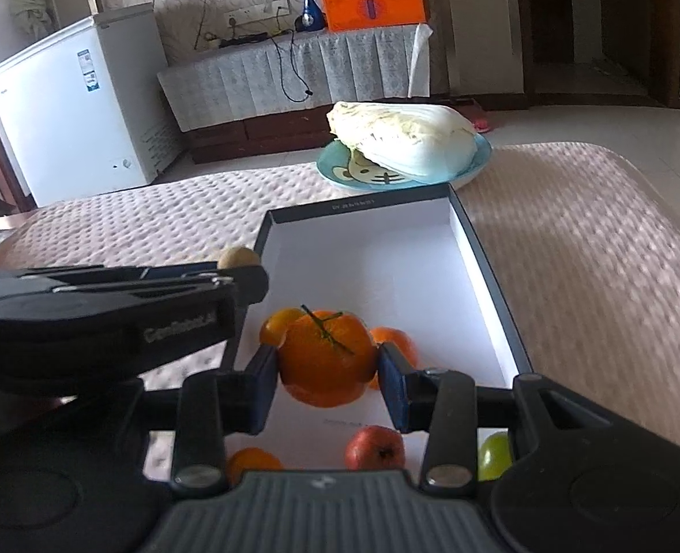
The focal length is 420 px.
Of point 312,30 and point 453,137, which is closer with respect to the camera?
point 453,137

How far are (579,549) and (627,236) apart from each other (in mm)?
383

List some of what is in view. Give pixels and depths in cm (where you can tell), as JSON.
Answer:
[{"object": "red fruit", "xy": [374, 447], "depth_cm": 20.0}, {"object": "green stem", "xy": [325, 332], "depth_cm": 13.5}, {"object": "white freezer", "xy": [70, 106], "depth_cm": 158.4}, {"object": "green fruit", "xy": [494, 455]}]

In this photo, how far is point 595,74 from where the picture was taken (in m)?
2.292

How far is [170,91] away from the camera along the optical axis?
175.1cm

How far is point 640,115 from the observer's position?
1.807 meters

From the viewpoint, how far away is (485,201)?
42.2cm

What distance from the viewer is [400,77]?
1.601 meters

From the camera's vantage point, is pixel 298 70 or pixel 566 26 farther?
pixel 566 26

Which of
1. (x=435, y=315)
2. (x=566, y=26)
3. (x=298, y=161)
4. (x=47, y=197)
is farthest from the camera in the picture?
(x=566, y=26)

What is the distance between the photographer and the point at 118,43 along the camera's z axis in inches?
59.97

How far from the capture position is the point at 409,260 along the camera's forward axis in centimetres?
36.6

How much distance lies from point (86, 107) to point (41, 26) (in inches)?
38.61

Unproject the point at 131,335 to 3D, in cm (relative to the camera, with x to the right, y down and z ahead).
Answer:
(-5.4, 1.6, 10.2)

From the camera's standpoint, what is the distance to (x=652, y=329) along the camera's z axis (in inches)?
9.77

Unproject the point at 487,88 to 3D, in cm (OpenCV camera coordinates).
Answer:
(75.5, -93.7, 192.2)

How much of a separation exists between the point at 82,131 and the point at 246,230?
1.746 metres

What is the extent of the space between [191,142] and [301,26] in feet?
2.546
